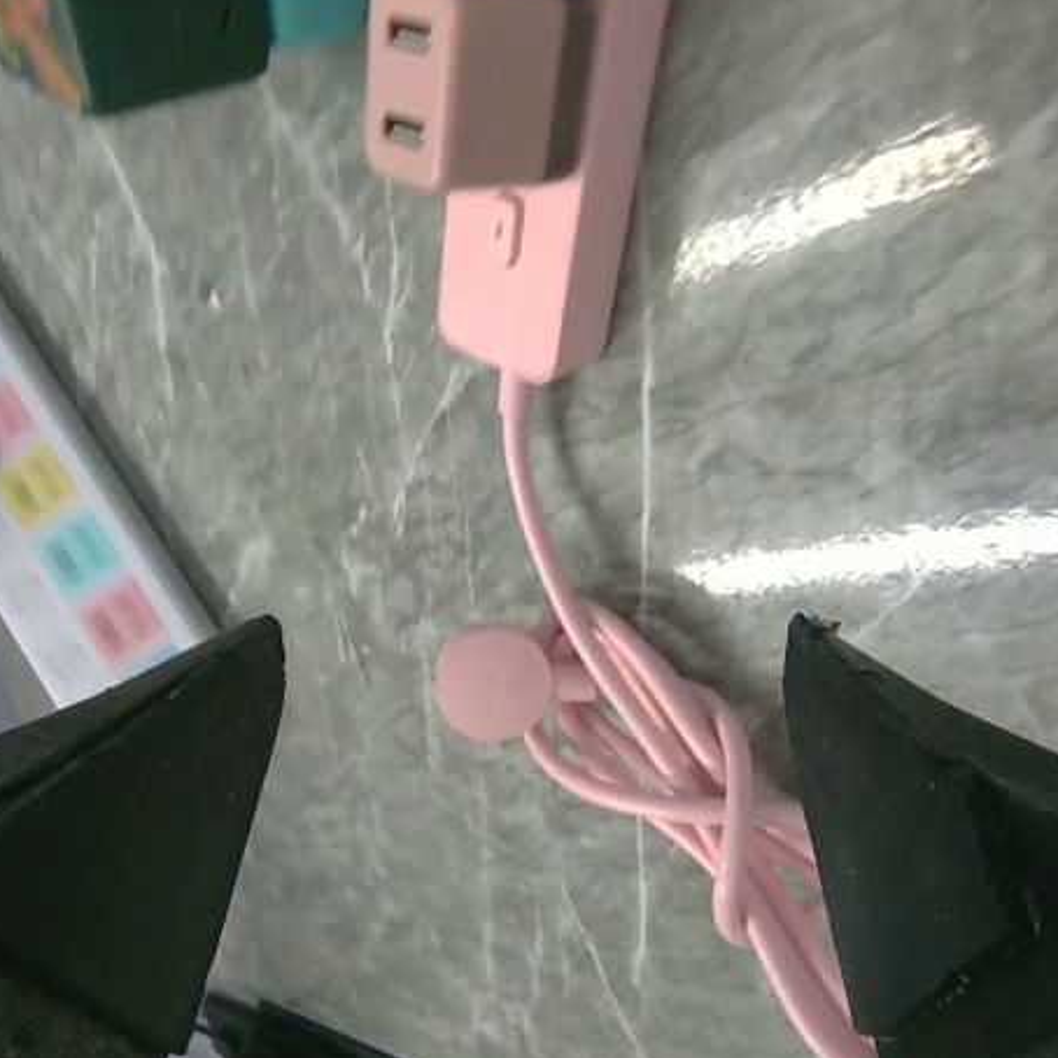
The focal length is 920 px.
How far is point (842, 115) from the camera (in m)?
0.205
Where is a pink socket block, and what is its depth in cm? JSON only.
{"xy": [530, 276], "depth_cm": 23.9}
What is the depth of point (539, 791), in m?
0.356
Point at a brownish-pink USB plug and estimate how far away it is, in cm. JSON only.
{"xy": [462, 52], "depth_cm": 17.7}
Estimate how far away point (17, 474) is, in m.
0.472
